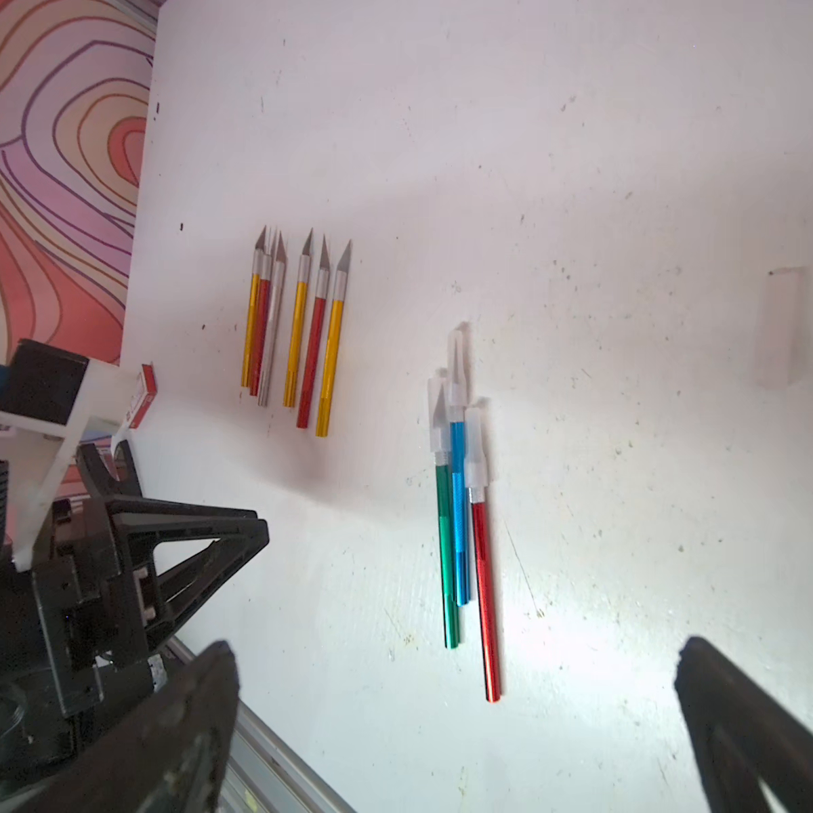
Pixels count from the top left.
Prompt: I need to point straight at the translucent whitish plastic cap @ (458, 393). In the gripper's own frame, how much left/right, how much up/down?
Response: 4 millimetres left; 23 millimetres down

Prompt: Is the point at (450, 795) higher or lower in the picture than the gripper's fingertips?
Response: Lower

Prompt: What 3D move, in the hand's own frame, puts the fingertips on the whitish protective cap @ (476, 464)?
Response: 6 millimetres right; 50 millimetres down; 147 millimetres forward

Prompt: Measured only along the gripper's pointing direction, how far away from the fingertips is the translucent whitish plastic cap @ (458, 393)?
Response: Approx. 173 millimetres

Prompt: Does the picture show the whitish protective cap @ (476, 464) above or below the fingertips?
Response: Above

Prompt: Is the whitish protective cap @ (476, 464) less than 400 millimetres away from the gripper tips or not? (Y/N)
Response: Y

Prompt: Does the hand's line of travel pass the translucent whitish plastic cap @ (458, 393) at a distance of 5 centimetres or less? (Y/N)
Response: Y

